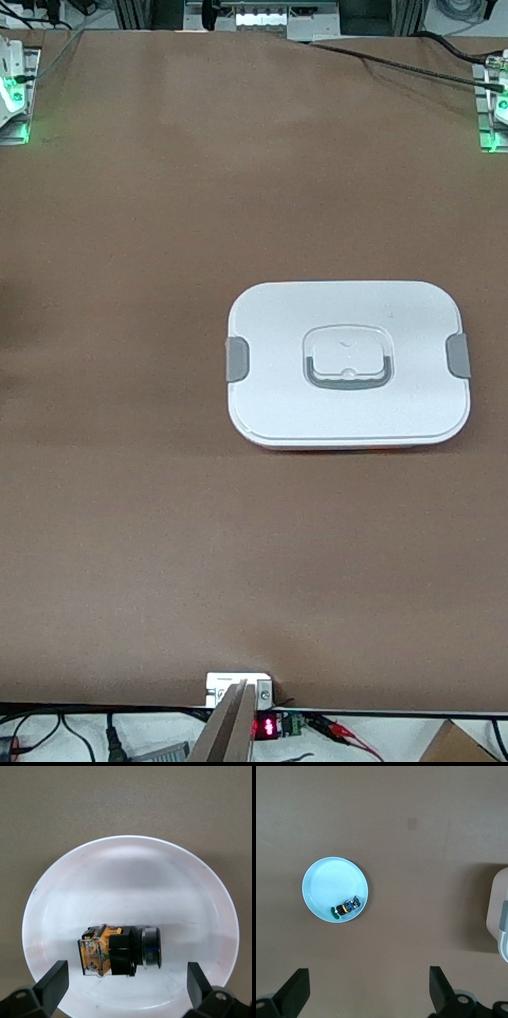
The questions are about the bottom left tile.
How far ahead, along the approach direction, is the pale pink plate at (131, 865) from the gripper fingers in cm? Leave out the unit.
1.9
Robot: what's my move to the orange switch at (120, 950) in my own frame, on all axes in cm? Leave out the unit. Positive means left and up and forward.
0.7, 1.4, -0.2
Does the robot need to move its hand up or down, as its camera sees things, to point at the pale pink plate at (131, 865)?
up
